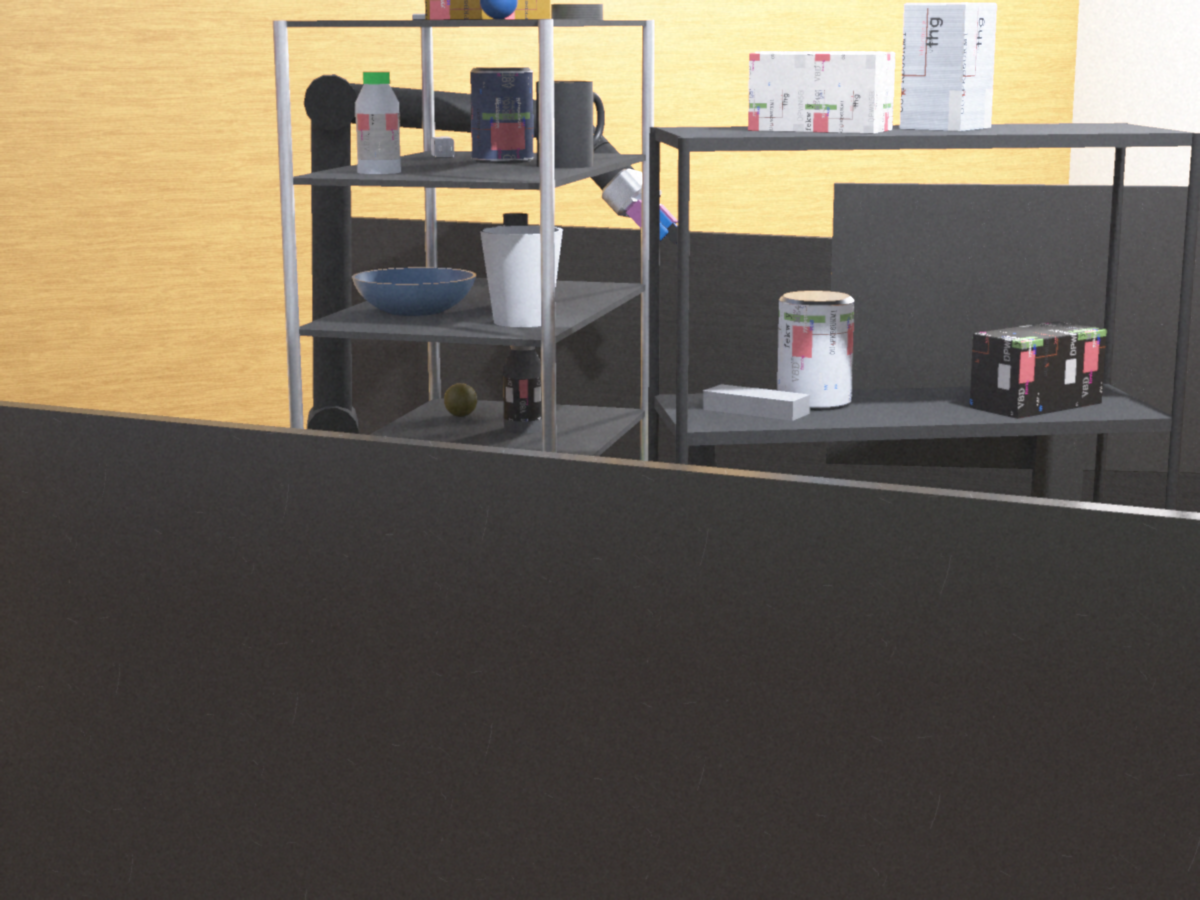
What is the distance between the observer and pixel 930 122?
5.654ft

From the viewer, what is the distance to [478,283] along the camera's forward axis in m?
2.307

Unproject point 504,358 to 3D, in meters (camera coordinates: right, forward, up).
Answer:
(-0.153, 2.882, 0.147)

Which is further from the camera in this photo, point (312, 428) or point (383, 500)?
point (312, 428)

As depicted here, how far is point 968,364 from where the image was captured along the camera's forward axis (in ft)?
6.922

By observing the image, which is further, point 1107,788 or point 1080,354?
point 1080,354

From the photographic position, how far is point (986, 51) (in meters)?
1.731

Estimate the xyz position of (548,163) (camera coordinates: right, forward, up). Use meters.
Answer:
(-0.053, 1.842, 0.294)

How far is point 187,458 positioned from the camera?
68.65 inches

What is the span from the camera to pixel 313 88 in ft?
7.642

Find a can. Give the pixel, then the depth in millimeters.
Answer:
[501,114], 2099 millimeters

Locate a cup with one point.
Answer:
(515, 273)

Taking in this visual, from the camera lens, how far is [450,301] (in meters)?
2.042

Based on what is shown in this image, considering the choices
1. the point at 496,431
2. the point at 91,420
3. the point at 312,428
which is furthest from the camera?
the point at 312,428

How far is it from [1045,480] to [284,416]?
9.573 ft

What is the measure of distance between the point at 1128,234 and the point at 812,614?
0.776m

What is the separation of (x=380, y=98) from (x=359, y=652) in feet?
2.050

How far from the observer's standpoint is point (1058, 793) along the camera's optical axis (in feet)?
4.862

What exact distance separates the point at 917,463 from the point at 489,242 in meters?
0.586
